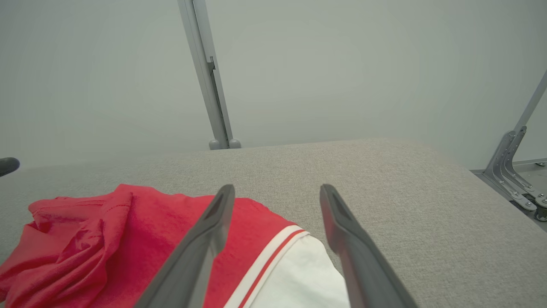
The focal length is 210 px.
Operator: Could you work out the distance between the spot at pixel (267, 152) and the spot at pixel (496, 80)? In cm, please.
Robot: 76.8 cm.
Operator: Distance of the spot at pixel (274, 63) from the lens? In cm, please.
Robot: 61.7 cm.
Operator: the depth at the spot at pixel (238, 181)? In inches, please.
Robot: 12.9 in.
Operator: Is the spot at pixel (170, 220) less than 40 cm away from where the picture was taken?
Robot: Yes.
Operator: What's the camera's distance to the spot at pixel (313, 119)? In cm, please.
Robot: 71.5 cm.
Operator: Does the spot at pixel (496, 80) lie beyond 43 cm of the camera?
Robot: Yes.
